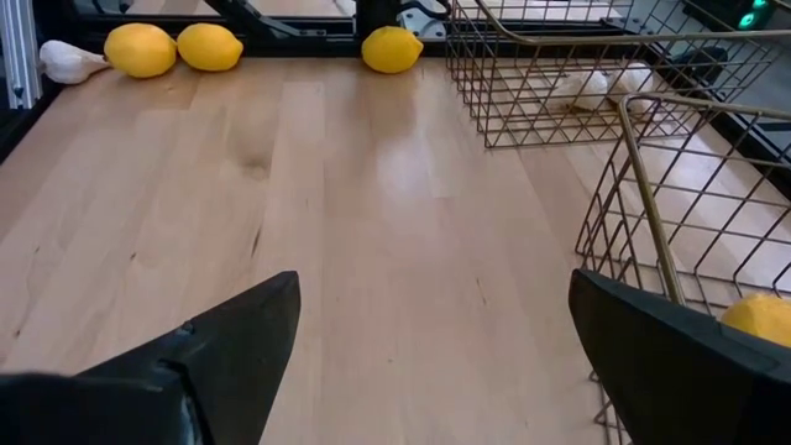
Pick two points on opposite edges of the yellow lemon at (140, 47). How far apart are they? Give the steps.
Real size ≈ 5.7 cm
Edge pixels: (140, 24), (140, 77)
Size in pixels = 77 − 24 = 53 px
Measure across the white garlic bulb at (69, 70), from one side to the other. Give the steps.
Real size ≈ 4.0 cm
Edge pixels: (65, 83), (77, 48)
Size in pixels = √((77 − 65)² + (83 − 48)²) = 37 px
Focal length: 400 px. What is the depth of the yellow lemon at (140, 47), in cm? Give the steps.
Depth = focal length × real size ÷ size in pixels = 400 × 5.7 ÷ 53 = 43.0 cm
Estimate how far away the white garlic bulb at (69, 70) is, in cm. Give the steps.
Depth = focal length × real size ÷ size in pixels = 400 × 4.0 ÷ 37 = 43.2 cm
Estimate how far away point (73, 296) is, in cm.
27.0
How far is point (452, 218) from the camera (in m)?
0.337
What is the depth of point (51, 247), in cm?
29.6
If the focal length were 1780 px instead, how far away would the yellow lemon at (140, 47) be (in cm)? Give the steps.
Depth = focal length × real size ÷ size in pixels = 1780 × 5.7 ÷ 53 = 191.4 cm
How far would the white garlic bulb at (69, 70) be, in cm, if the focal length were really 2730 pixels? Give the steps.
Depth = focal length × real size ÷ size in pixels = 2730 × 4.0 ÷ 37 = 295.1 cm
